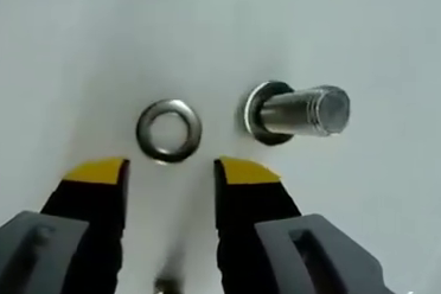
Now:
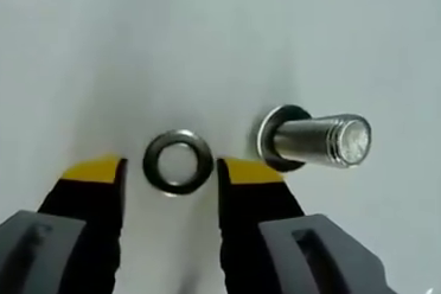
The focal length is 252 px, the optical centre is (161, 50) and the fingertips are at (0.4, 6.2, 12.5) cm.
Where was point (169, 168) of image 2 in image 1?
[161, 136]
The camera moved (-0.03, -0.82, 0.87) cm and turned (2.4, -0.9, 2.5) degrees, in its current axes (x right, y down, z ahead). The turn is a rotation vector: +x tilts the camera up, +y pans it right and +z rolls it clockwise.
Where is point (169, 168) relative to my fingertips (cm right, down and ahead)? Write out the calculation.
Same point in image 1: (161, 136)
Lens distortion: too large to triangulate
Depth ≈ 12.0 cm
Right of the camera ≈ 0.4 cm
Down from the camera ≈ 6.1 cm
Offset = (right, down, depth) - fingertips = (0.4, 6.1, 12.0) - (0.4, 6.2, 12.5) = (0.0, -0.1, -0.5) cm
Between the fingers? yes
